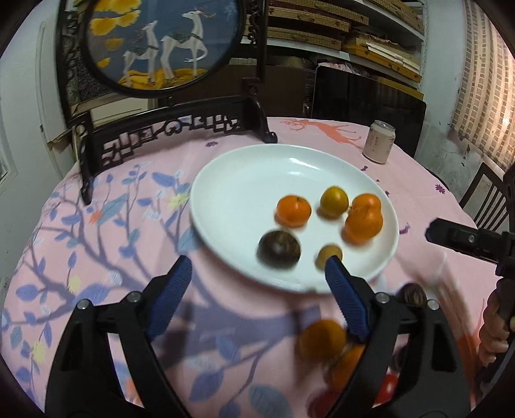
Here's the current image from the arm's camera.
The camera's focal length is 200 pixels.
<question>Give me the width of the dark round fruit seen at column 278, row 249, please.
A) 0.04 metres
B) 0.02 metres
C) 0.01 metres
D) 0.07 metres</question>
<answer>A</answer>
<question>Given the white plate and the dark round fruit seen at column 278, row 249, return the one farther from the camera.
A) the dark round fruit
B) the white plate</question>
<answer>B</answer>
<question>Between the drink can and the yellow fruit seen at column 334, row 201, which is at greater depth?
A) the yellow fruit
B) the drink can</question>
<answer>B</answer>
